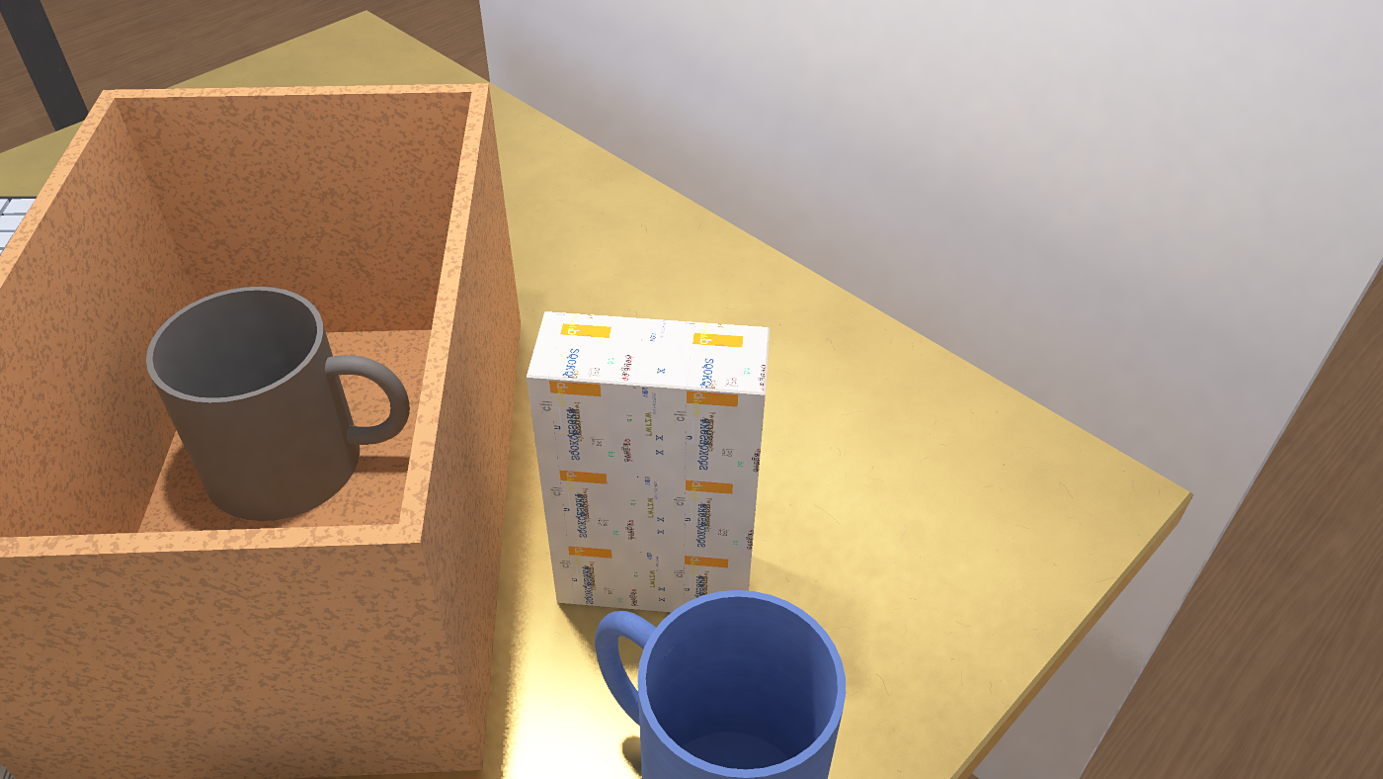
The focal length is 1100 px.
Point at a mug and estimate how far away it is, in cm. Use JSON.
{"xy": [275, 425], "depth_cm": 54.1}
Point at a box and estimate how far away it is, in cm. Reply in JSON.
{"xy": [647, 456], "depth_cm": 46.7}
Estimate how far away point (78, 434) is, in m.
0.521
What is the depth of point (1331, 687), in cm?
126.9
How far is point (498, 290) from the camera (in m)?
0.595
